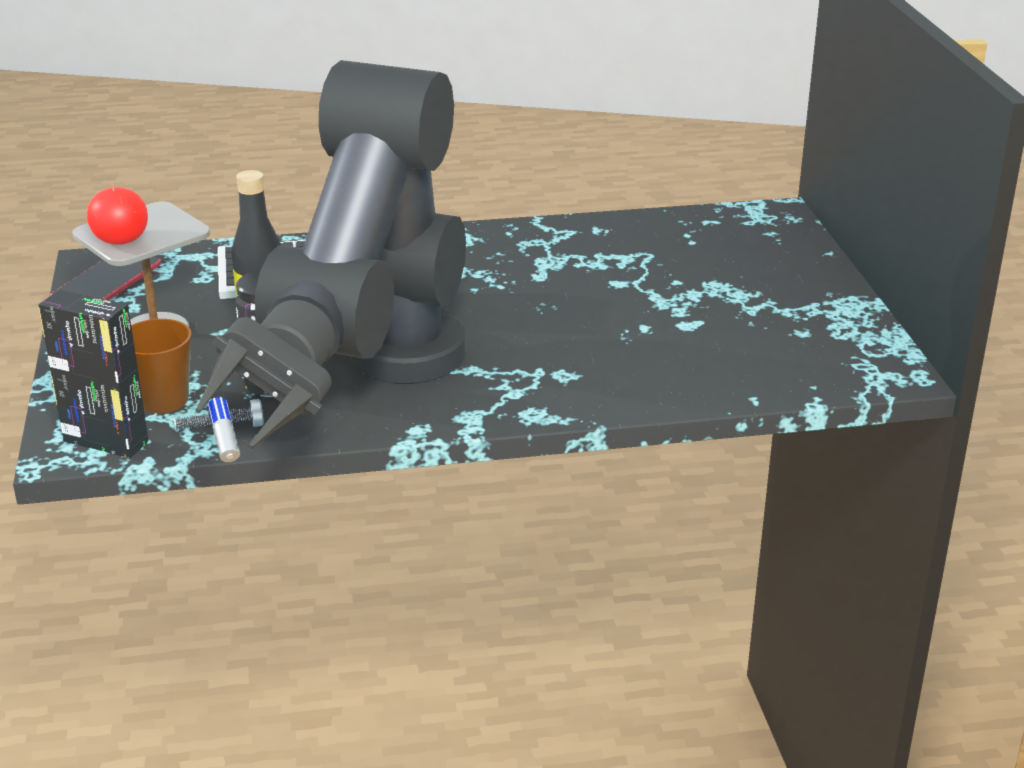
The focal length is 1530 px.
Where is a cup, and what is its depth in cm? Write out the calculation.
Pixel: (163, 363)
Edge pixels: (159, 319), (172, 410)
Size in the image = √((172 - 159)² + (410 - 319)²) = 92 px
True size ≈ 10.8 cm
Depth = focal length × true size / size in the image = 1530 × 10.8 / 92 = 179.6 cm
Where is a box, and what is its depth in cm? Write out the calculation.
Pixel: (94, 372)
Edge pixels: (81, 294), (105, 451)
Size in the image = √((105 - 81)² + (451 - 294)²) = 159 px
True size ≈ 18.0 cm
Depth = focal length × true size / size in the image = 1530 × 18.0 / 159 = 173.2 cm
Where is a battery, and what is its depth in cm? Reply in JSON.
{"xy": [223, 429], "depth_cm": 140.4}
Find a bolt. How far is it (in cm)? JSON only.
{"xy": [236, 416], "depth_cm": 171.3}
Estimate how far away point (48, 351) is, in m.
1.637
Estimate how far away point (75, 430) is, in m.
1.682
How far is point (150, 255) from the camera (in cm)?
178.5
